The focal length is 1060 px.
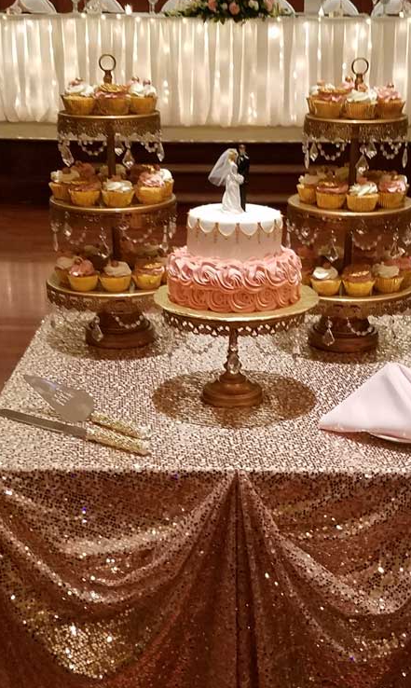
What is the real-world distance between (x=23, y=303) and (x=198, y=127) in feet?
10.1

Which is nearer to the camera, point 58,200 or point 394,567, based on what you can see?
point 394,567

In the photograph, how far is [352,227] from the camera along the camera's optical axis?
234 cm

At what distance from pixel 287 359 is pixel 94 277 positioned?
1.56 feet

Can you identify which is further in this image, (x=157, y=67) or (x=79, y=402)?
(x=157, y=67)

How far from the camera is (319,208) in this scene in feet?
7.81

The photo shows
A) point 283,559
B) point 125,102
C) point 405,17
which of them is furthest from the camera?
point 405,17

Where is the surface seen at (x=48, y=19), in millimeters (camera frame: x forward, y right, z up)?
(7572, -1088, 2260)

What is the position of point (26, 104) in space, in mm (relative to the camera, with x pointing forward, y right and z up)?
(7874, -1299, 1735)

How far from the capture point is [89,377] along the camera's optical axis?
2232mm

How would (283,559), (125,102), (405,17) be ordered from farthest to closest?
(405,17), (125,102), (283,559)

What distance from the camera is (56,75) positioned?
773 cm

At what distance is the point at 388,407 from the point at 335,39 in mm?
6016

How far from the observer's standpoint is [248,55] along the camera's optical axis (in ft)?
24.8

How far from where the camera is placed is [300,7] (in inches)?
411

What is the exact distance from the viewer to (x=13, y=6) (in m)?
7.69

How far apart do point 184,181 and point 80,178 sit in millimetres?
5403

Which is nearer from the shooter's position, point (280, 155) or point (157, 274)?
point (157, 274)

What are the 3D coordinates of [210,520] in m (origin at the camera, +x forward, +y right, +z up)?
(1.80, 0.01, -0.30)

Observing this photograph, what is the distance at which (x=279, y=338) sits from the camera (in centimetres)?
247

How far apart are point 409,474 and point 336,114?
945 millimetres

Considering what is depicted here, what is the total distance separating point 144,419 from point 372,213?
716mm

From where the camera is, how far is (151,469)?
1808 mm
